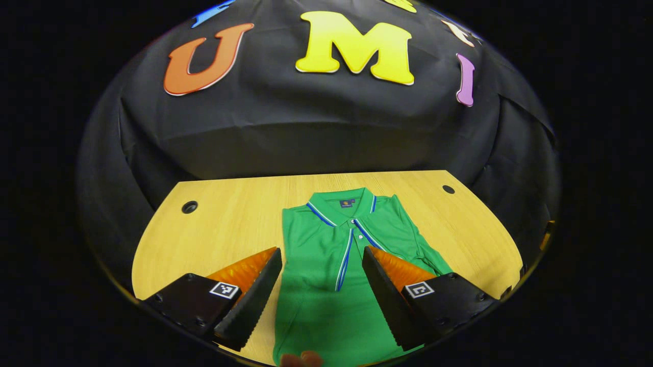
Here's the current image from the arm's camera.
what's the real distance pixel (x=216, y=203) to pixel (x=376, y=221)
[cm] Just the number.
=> 39.5
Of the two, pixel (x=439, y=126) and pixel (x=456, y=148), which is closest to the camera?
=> pixel (x=439, y=126)
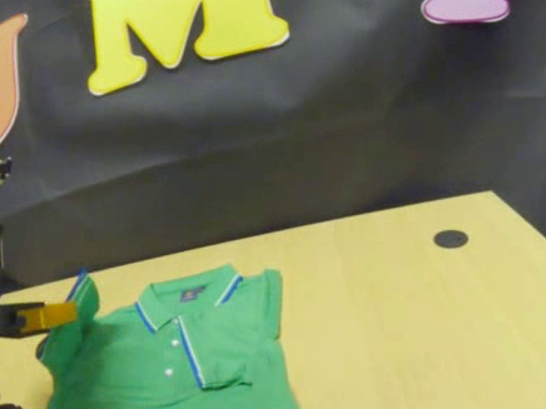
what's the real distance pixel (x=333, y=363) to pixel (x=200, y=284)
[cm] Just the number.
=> 29.6
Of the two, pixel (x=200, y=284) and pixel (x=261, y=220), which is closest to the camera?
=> pixel (x=200, y=284)
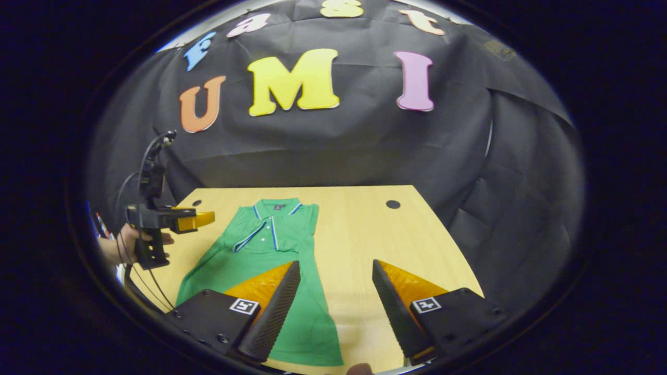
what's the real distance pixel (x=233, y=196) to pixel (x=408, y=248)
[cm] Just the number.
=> 71.6
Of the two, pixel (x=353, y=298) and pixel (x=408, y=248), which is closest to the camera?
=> pixel (x=353, y=298)
